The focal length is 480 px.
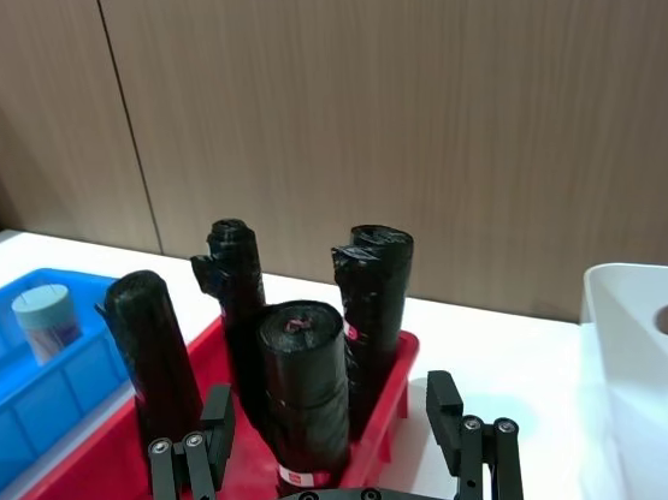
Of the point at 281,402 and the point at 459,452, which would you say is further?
the point at 281,402

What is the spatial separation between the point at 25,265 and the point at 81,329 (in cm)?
33.2

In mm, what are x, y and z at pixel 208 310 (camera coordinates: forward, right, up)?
(562, -149, -73)

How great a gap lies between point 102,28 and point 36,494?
1.737 feet

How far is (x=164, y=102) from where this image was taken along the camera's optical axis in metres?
0.583

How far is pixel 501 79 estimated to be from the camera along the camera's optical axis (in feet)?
1.373

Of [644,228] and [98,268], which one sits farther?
[98,268]

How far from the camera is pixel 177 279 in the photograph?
0.634m

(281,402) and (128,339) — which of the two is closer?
(281,402)

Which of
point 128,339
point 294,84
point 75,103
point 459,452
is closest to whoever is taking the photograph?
point 459,452

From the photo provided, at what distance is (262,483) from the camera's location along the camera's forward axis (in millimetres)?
343

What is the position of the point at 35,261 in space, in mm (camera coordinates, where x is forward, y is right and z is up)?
(720, -465, -18)

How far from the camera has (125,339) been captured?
0.280 meters

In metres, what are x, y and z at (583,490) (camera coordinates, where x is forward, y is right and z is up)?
(0.320, 0.165, -0.161)

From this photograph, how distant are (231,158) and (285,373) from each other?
0.404 m

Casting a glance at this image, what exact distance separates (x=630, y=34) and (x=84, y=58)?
60.8 centimetres

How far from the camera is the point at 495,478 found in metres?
0.127

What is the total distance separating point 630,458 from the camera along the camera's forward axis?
345 mm

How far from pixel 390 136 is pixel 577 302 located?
25.1cm

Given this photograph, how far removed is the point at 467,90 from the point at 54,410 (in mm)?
451

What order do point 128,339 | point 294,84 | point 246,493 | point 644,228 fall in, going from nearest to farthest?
point 128,339 < point 246,493 < point 644,228 < point 294,84

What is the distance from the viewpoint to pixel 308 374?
0.227m

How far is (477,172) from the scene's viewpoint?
463mm
